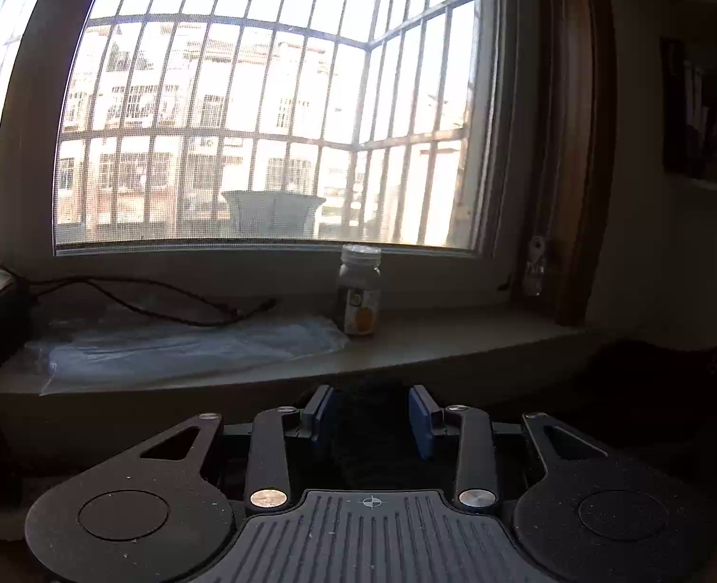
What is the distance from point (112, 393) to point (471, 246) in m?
0.47

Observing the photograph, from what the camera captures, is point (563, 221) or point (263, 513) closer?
point (263, 513)

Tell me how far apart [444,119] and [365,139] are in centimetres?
12.6

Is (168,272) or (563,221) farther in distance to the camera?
(563,221)

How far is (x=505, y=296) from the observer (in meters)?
0.53

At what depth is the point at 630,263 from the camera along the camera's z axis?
545 millimetres

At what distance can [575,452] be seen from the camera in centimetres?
6.8

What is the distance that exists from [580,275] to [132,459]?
528mm

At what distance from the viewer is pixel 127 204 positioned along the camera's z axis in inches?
12.07

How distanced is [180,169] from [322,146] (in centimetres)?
16.0

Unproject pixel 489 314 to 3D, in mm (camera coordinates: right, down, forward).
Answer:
(181, 30, 474)

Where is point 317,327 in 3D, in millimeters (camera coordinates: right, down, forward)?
(-39, 34, 338)

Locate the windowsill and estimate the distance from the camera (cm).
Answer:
[412, 348], 33.8 cm

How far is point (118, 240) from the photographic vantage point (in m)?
0.31

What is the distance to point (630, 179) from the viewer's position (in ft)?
1.61

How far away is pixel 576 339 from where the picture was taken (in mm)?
434

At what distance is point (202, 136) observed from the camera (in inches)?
12.80

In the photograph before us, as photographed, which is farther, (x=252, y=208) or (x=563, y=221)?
(x=563, y=221)
